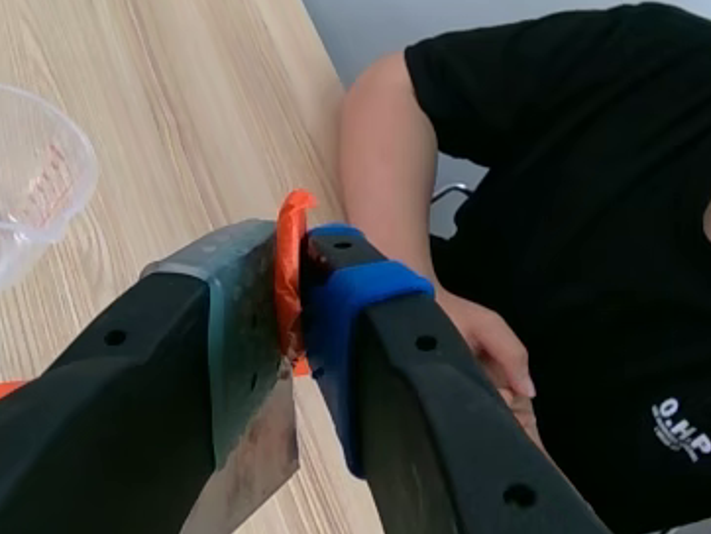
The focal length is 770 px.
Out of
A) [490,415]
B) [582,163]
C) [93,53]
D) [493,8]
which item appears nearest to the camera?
[490,415]

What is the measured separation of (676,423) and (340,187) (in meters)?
0.334

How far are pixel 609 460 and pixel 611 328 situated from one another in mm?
110

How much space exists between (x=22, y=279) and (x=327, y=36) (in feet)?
2.160

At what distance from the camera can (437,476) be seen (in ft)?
0.233

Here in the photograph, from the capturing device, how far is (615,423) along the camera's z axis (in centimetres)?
61.9

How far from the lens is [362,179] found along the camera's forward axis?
63.9 cm

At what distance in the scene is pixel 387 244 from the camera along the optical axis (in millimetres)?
600

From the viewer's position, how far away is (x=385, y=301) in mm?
102

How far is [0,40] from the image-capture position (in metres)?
0.534

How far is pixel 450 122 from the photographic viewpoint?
0.676 m

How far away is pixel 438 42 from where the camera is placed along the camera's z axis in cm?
68.6

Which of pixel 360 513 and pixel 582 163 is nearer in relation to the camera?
pixel 360 513

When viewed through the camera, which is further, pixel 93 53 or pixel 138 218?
pixel 93 53

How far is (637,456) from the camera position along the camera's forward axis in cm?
61.2

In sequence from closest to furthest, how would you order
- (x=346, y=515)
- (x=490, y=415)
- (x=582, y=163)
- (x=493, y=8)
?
(x=490, y=415) → (x=346, y=515) → (x=582, y=163) → (x=493, y=8)

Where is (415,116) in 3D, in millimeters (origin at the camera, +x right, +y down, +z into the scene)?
(53, -132, 671)

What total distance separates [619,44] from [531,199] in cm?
14.5

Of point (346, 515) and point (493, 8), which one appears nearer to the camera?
point (346, 515)

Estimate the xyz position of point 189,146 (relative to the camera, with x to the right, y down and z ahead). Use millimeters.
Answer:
(-128, -94, 593)

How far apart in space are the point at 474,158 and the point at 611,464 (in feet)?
0.956

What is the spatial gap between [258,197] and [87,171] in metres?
0.214

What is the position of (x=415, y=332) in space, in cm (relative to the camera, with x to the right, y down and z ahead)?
(0.7, 0.8, 9.4)
